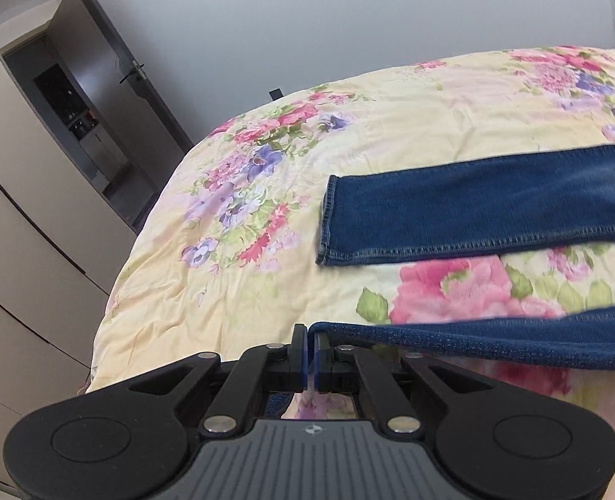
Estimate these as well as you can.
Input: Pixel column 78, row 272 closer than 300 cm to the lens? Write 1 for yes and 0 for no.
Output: 1
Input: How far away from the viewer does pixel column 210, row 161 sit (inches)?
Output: I'd say 31.5 in.
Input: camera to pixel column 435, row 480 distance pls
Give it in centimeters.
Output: Somewhere near 4.2 cm.
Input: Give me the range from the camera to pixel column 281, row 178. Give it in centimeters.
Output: About 61.0 cm from the camera.
